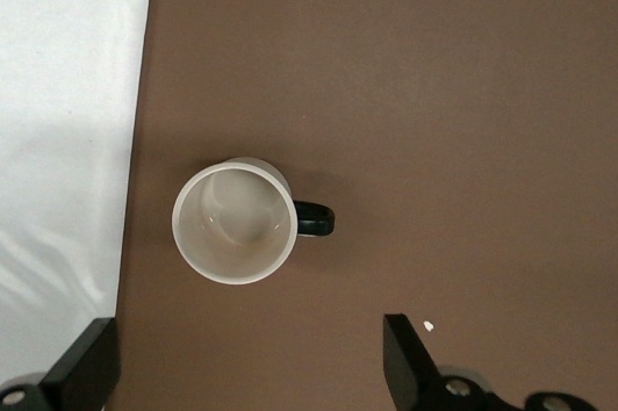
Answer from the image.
Looking at the white mug, how wide is it?
Answer:
approximately 9.8cm
What's the camera depth reading for the white mug?
Answer:
approximately 42.7cm
Compute the depth of the small white crumb in camera coordinates.
Answer:
approximately 43.2cm
